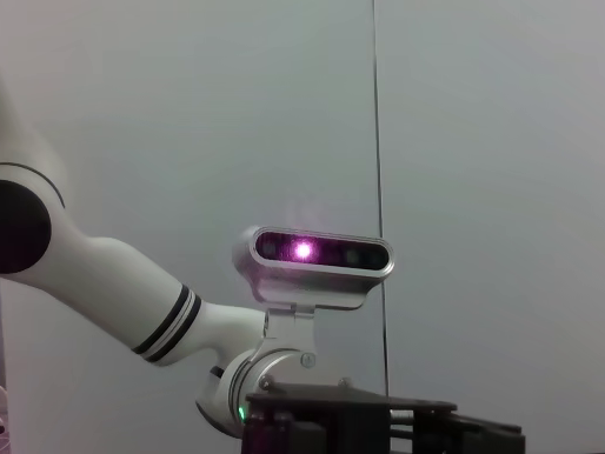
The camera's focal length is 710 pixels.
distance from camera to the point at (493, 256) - 774 mm.
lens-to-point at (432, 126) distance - 763 mm.
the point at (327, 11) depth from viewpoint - 758 mm.
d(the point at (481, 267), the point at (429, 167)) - 125 mm.
